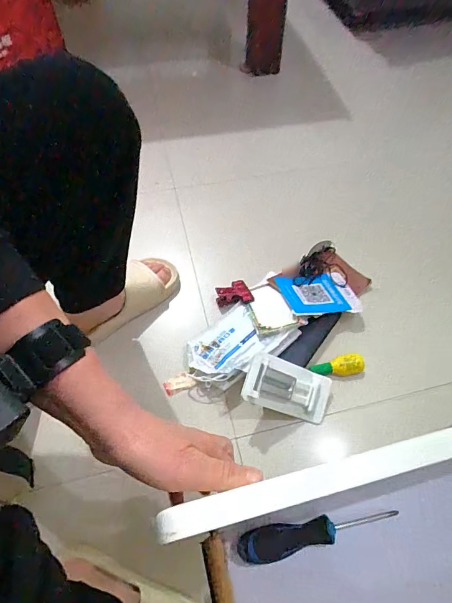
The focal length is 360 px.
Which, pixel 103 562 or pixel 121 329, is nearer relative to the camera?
pixel 103 562

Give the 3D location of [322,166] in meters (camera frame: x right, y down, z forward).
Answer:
(0.244, -0.344, 0.915)

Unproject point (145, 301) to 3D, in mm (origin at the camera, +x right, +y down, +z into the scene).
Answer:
(-153, 1, 687)

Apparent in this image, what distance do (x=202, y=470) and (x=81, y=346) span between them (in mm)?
125

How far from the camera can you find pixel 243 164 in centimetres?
93.1

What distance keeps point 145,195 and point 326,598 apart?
2.942ft

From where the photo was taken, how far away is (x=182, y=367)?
0.64 meters

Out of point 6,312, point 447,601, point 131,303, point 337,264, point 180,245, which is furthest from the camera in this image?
point 180,245

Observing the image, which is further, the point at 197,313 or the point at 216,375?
the point at 197,313

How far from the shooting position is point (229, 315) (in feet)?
2.27

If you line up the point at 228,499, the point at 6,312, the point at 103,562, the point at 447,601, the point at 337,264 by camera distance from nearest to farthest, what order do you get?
the point at 228,499
the point at 6,312
the point at 447,601
the point at 103,562
the point at 337,264

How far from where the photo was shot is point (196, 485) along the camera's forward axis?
251 mm

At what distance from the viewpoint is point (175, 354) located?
65.4 centimetres

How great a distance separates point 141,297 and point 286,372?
303 mm

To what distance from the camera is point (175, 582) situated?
49.0 cm

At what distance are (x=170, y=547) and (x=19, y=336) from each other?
16.65 inches

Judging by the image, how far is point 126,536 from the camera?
0.52 metres

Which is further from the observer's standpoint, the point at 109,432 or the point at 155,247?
the point at 155,247

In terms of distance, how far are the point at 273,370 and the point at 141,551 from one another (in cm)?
31.6

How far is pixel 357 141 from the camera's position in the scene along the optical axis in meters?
0.87

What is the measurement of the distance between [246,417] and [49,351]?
0.42 m

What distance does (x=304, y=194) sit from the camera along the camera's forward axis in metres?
0.94

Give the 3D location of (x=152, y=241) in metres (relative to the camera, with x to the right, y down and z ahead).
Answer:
(-0.210, -0.171, 1.027)
